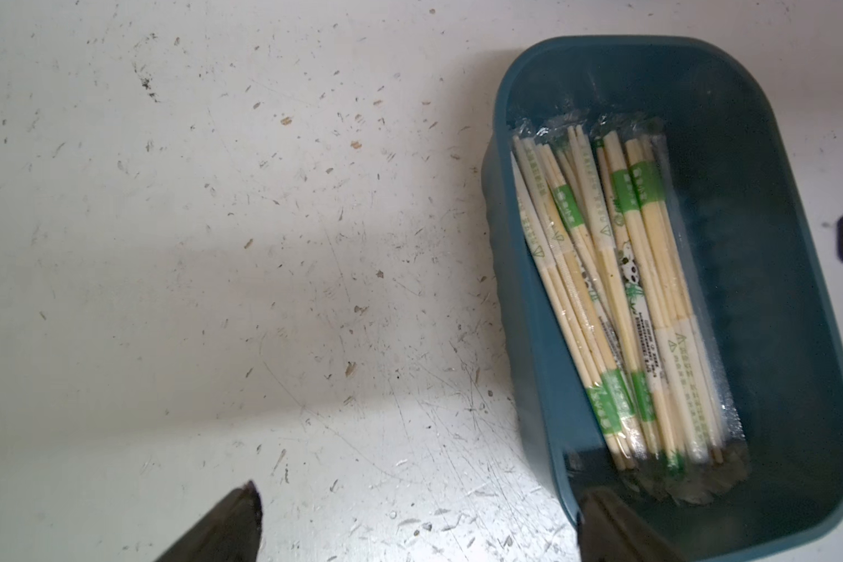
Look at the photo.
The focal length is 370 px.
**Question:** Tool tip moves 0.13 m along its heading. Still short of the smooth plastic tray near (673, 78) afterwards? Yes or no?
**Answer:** yes

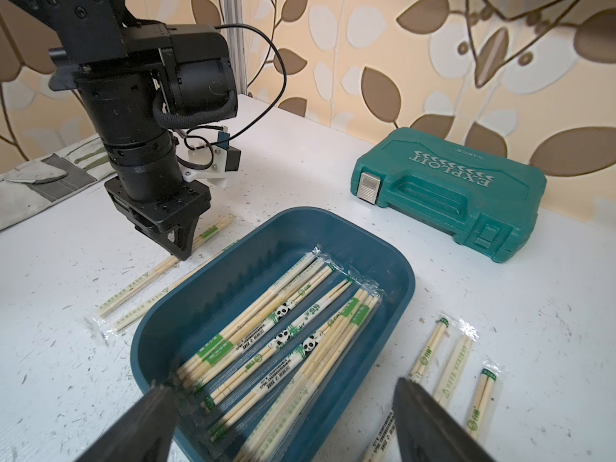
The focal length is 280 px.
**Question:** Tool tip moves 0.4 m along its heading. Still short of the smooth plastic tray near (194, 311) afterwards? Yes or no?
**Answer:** no

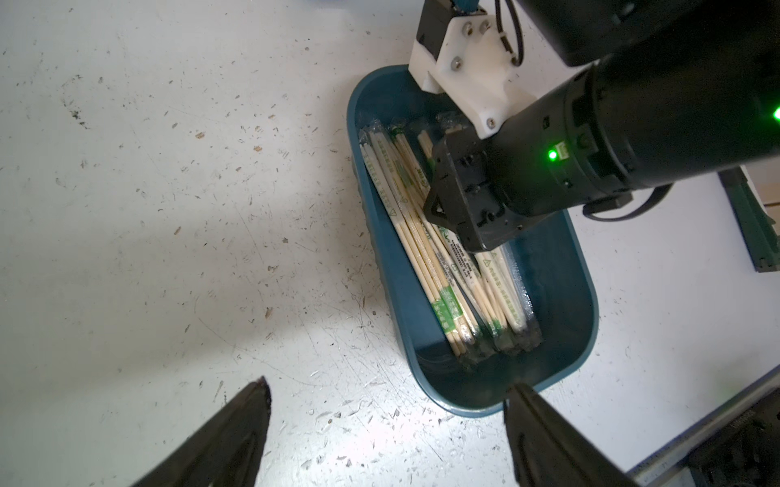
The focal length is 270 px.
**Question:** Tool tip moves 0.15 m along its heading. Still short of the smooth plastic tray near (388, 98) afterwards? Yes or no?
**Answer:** yes

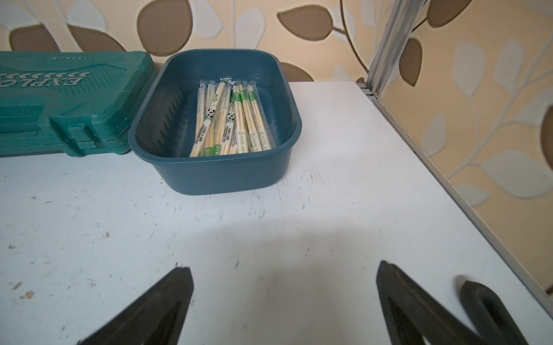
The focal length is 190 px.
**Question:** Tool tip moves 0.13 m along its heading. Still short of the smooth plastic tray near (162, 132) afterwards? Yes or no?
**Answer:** yes

